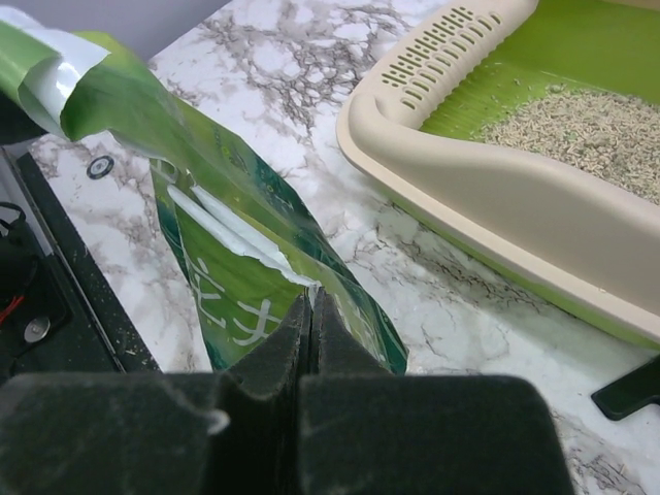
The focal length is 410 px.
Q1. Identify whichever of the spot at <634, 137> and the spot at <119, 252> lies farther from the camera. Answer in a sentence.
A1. Ranking the spot at <634, 137> and the spot at <119, 252> by depth, the farther comes out as the spot at <119, 252>.

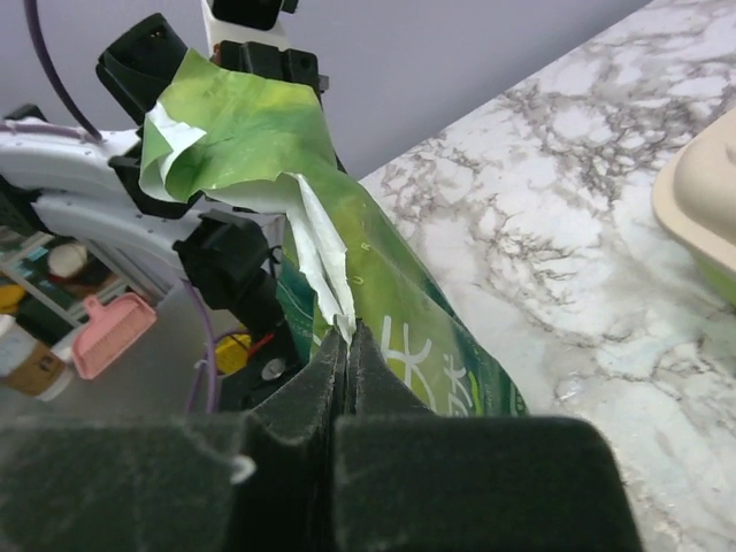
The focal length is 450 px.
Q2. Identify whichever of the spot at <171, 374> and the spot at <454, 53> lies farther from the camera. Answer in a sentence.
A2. Ranking the spot at <171, 374> and the spot at <454, 53> by depth, the farther comes out as the spot at <454, 53>.

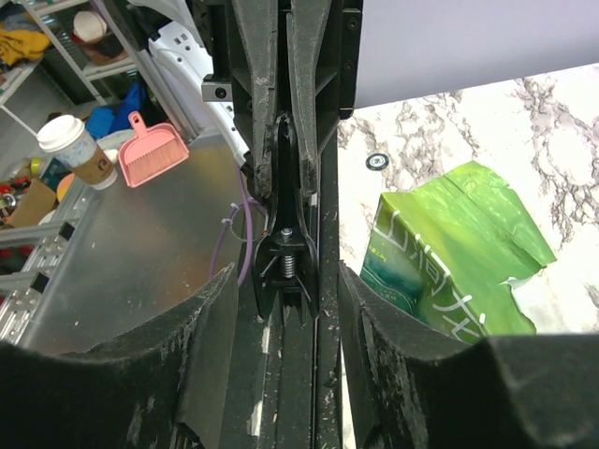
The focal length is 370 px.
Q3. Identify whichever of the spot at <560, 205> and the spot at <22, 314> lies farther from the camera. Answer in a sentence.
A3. Ranking the spot at <560, 205> and the spot at <22, 314> by depth, the farther comes out as the spot at <22, 314>.

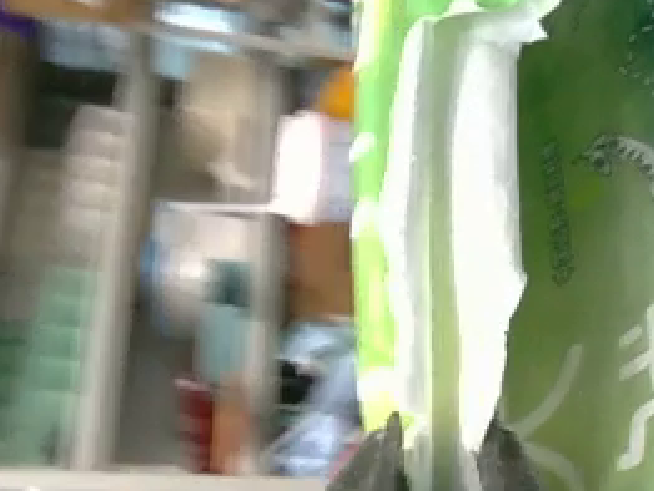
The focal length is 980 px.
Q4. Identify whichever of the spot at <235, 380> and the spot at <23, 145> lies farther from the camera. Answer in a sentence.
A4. Ranking the spot at <235, 380> and the spot at <23, 145> by depth, the farther comes out as the spot at <23, 145>.

